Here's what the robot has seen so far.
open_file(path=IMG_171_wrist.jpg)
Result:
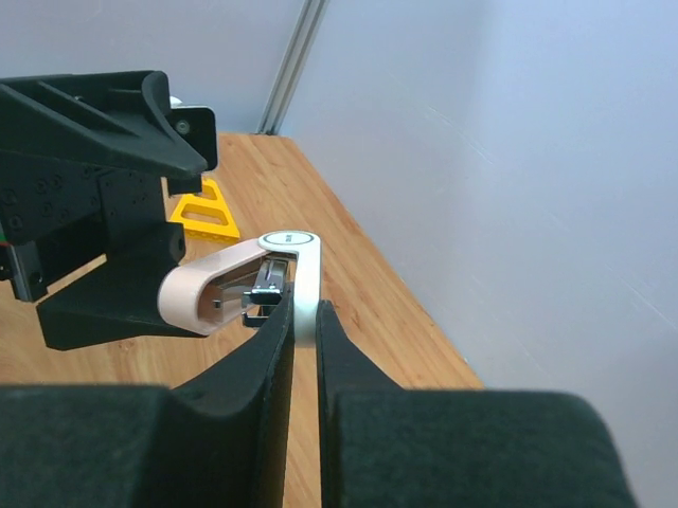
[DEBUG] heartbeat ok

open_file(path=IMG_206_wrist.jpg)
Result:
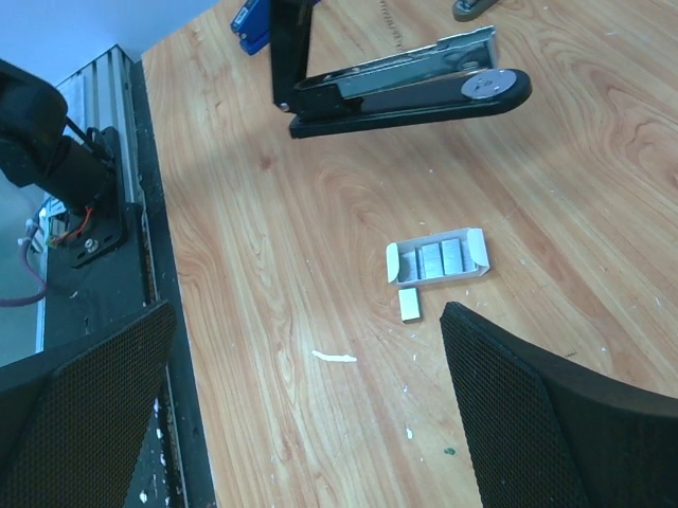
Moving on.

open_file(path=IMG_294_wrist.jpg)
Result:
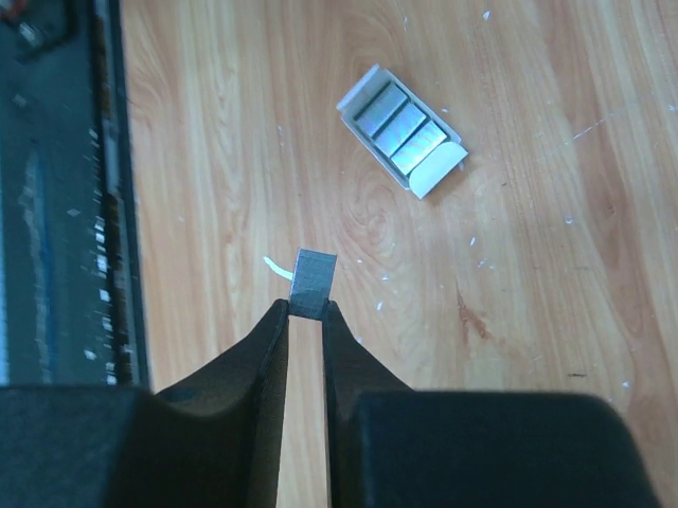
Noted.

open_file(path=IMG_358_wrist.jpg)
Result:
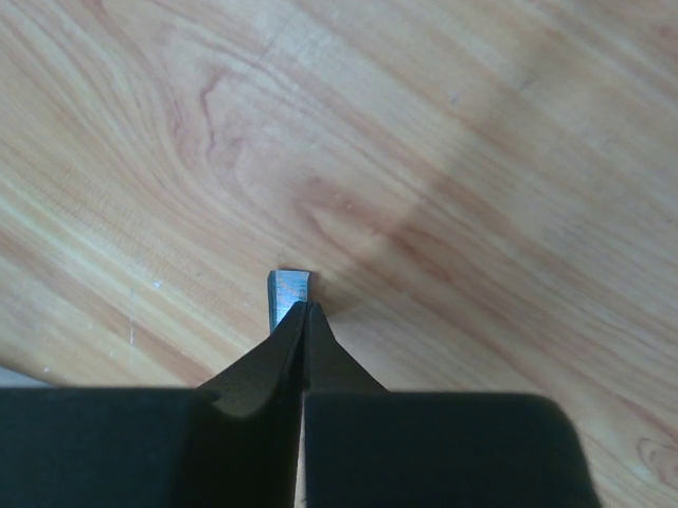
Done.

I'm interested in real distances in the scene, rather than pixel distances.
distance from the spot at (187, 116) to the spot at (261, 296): 62 millimetres.
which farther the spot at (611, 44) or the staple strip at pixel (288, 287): The staple strip at pixel (288, 287).
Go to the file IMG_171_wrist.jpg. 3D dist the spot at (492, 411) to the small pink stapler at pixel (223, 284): 139 millimetres.
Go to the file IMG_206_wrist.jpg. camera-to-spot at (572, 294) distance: 277 millimetres.
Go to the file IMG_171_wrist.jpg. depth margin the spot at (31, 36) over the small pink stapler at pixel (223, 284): 461 millimetres.
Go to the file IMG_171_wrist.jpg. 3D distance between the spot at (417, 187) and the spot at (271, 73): 391 millimetres.
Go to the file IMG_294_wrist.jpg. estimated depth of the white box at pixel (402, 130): 222 millimetres.
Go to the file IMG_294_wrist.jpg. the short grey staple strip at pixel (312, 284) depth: 145 millimetres.
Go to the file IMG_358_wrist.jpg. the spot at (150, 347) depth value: 180 millimetres.
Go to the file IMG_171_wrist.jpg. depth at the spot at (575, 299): 541 millimetres.
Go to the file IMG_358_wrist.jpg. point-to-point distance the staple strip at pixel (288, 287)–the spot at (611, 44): 106 millimetres.
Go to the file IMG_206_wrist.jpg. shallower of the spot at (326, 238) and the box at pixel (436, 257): The box at pixel (436, 257).
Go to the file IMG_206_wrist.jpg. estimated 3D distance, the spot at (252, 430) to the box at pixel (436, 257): 174 millimetres.
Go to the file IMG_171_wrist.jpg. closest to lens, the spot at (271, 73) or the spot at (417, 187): The spot at (417, 187).
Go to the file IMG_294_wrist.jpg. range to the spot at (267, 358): 93 millimetres.
